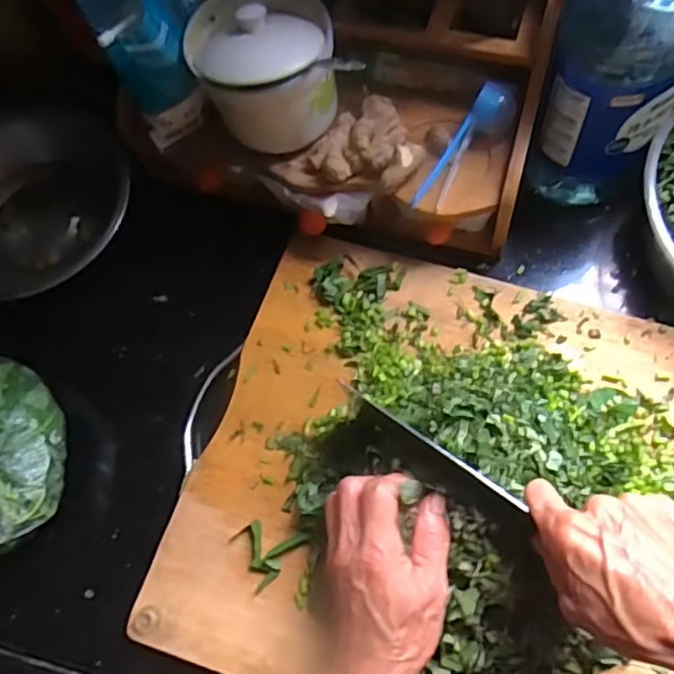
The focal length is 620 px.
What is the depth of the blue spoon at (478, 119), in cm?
45.6
